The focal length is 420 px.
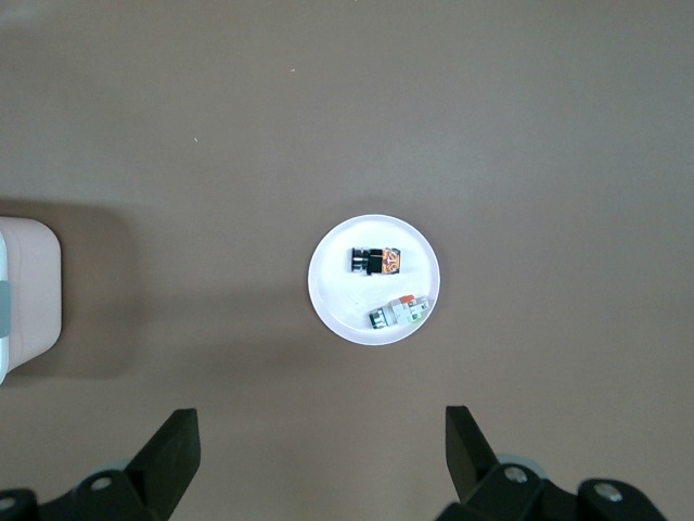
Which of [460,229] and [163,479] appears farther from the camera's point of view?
[460,229]

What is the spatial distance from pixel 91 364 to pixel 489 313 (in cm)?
59.5

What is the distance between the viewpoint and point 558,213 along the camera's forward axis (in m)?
0.599

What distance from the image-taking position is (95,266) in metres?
0.609

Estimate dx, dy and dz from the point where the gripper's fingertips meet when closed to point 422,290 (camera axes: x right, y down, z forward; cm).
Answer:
(11.6, -1.9, 44.2)

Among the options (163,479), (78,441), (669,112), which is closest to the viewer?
(163,479)

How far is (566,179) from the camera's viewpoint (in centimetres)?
59.5

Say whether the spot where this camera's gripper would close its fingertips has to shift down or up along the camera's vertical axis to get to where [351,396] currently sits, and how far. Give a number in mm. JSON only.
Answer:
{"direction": "down", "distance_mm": 140}

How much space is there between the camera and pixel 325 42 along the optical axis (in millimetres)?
581

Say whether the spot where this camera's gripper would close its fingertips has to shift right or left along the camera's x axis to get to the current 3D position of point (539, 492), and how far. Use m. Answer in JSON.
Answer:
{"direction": "right", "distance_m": 0.056}

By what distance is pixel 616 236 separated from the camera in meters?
0.602

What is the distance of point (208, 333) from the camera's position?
0.617 meters

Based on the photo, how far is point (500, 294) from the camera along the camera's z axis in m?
0.610

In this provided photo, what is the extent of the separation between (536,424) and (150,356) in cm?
58.6

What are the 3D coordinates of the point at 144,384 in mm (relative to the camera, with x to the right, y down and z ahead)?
(-306, 183, 623)

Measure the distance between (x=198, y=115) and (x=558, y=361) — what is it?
24.92 inches

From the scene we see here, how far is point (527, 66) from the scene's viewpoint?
582 millimetres

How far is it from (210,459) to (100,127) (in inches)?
20.22

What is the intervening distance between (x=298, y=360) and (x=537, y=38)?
56.9 centimetres

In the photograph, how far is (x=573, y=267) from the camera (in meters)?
0.606

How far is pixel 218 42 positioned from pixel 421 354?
529mm

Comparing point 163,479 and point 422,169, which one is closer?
point 163,479

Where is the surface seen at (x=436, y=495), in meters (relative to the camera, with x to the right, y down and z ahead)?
(0.133, 0.356, 0.636)

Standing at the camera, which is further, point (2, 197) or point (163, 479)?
point (2, 197)

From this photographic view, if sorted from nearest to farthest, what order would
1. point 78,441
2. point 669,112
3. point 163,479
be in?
point 163,479 < point 669,112 < point 78,441

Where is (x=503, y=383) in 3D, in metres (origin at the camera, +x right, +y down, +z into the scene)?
(0.229, 0.180, 0.621)

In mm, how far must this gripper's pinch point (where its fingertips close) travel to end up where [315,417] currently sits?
495
